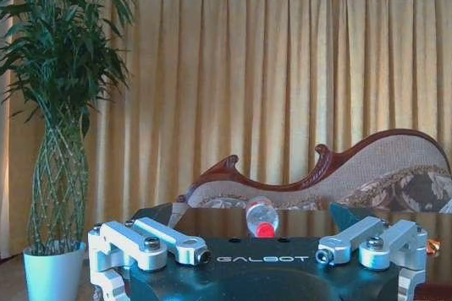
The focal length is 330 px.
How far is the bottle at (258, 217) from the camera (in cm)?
68.0
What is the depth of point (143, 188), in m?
2.637
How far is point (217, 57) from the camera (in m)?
2.655
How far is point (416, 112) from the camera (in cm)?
265.6
